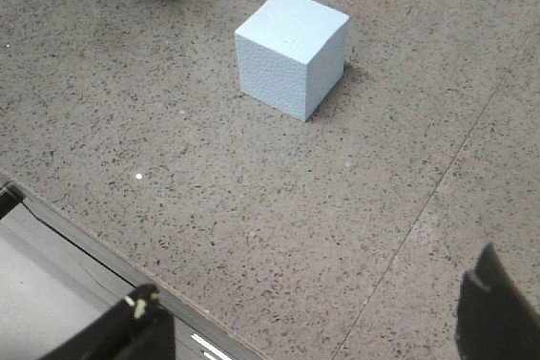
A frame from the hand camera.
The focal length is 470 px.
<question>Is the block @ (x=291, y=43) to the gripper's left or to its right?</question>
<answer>Left</answer>
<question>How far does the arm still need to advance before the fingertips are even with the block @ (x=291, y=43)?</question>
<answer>0.24m</answer>
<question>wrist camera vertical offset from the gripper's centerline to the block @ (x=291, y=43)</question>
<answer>Up by 0.05m</answer>
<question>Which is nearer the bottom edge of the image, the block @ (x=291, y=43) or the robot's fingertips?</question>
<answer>The robot's fingertips</answer>
